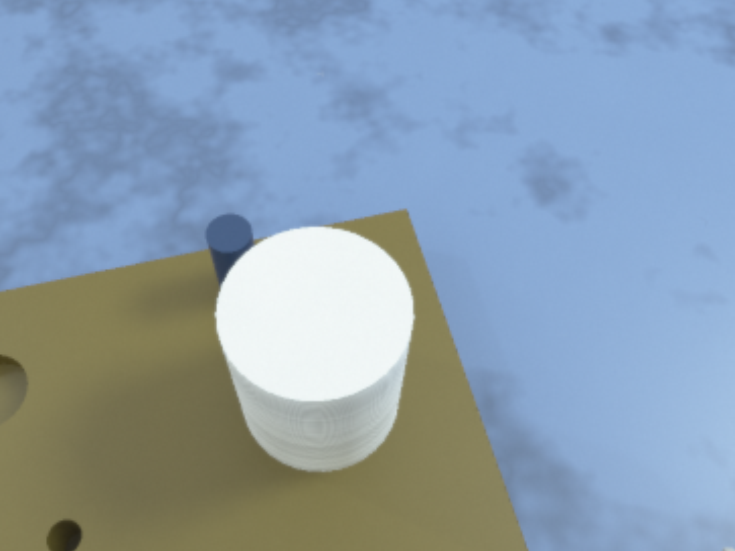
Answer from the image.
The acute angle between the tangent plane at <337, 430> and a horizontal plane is 90 degrees.
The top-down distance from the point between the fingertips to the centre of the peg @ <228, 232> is 0.096 meters.
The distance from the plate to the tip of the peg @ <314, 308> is 0.048 meters.
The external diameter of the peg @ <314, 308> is 0.042 meters.
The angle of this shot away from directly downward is 31 degrees.
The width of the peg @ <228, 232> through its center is 0.012 meters.
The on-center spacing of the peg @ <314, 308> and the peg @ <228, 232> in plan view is 0.042 meters.
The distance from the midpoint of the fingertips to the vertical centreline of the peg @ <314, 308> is 0.058 meters.
